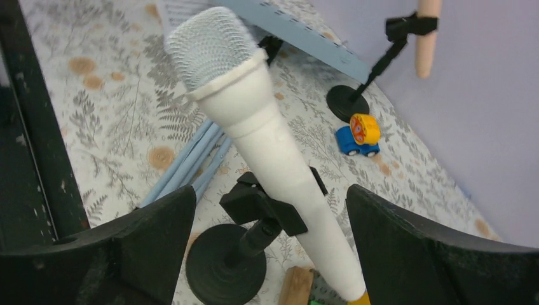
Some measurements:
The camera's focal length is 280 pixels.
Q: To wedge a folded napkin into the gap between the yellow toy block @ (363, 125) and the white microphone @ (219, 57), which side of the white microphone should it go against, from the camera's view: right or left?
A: Right
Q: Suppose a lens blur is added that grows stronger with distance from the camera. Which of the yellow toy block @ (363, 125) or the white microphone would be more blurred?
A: The yellow toy block
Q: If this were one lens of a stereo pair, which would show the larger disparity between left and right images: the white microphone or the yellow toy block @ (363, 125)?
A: The white microphone
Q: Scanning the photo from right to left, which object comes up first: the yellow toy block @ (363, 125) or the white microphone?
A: The yellow toy block
